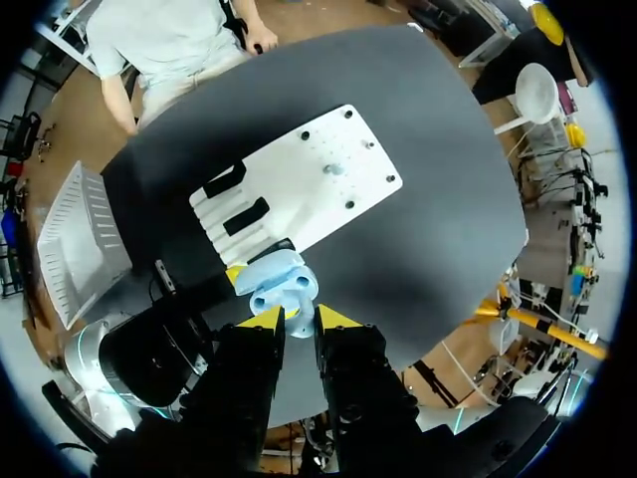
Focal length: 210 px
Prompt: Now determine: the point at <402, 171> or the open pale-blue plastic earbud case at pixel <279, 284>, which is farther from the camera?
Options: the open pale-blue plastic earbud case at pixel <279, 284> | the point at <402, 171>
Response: the point at <402, 171>

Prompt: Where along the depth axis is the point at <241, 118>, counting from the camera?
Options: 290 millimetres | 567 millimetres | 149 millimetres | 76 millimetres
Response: 290 millimetres

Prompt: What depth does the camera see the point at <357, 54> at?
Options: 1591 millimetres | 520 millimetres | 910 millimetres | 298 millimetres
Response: 298 millimetres

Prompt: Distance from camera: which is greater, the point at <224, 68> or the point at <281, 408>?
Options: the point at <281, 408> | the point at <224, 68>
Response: the point at <224, 68>

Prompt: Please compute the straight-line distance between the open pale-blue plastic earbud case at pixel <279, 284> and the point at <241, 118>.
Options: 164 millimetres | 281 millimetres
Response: 281 millimetres

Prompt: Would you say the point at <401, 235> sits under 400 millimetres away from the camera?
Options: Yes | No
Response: Yes

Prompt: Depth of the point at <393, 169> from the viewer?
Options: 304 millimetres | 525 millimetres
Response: 304 millimetres

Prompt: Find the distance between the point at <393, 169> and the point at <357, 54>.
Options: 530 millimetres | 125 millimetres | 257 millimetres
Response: 257 millimetres

